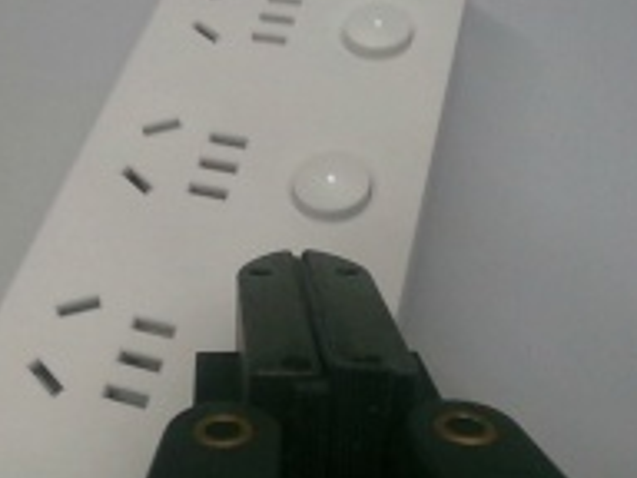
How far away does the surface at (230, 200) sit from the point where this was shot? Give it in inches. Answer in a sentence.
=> Seen from the camera, the surface at (230, 200) lies at a depth of 5.3 inches.
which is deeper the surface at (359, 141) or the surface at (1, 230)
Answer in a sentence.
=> Looking at the surface at (359, 141) and the surface at (1, 230), the one further back is the surface at (1, 230).
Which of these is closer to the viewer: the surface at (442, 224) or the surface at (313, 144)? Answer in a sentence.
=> The nearer to the camera, of the surface at (442, 224) and the surface at (313, 144), is the surface at (313, 144).
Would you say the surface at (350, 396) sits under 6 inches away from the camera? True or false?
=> true
